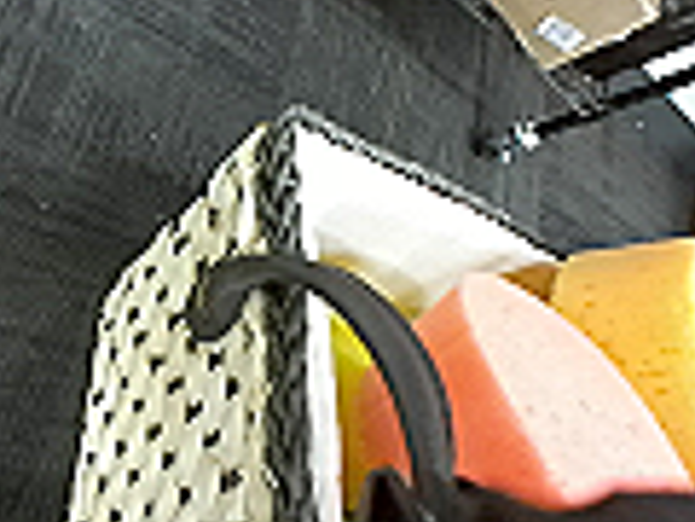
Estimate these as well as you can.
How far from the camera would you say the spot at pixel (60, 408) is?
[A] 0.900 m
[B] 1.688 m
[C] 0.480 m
[C] 0.480 m
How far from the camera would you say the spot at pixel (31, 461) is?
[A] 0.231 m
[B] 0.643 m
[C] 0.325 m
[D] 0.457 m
[D] 0.457 m
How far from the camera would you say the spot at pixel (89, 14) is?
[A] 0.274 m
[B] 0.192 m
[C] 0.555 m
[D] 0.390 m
[C] 0.555 m
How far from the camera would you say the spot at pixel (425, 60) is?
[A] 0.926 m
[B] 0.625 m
[A] 0.926 m
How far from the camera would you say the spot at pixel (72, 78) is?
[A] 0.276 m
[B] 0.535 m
[B] 0.535 m
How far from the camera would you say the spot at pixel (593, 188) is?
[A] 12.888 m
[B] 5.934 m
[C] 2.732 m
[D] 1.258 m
[D] 1.258 m
